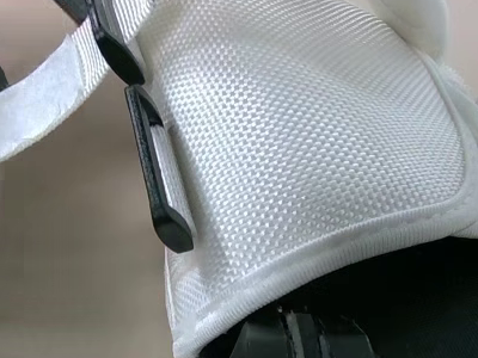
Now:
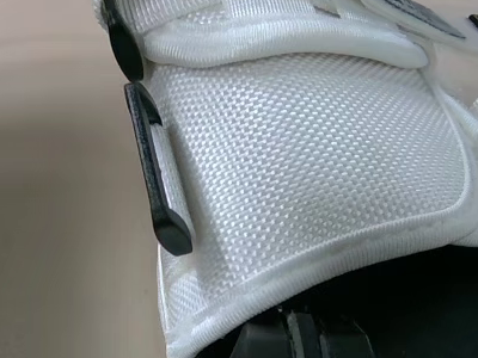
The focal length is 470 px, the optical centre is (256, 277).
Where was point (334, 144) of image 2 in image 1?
[331, 140]
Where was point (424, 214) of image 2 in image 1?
[423, 206]
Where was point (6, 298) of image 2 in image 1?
[23, 300]
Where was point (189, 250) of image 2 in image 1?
[190, 247]
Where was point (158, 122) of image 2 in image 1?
on the gripper
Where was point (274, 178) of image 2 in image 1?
[272, 174]
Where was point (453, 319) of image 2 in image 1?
[461, 312]
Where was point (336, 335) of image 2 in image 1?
on the gripper
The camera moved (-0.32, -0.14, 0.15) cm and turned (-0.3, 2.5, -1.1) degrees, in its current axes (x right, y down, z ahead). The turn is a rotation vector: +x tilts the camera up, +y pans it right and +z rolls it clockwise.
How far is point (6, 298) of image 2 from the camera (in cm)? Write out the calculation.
Match in image 1: (23, 300)
Lens distortion: small
Without the rotation = (23, 300) rotated by (0.3, -2.5, 1.1) degrees = (-3, 293)
Shift in x = -3 − 6 = -9 px, too small to triangulate
Depth by eye ≈ 12.2 cm
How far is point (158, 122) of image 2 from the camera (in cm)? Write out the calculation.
Match in image 1: it moves with the camera, so can't triangulate
Depth by eye ≈ 10.4 cm
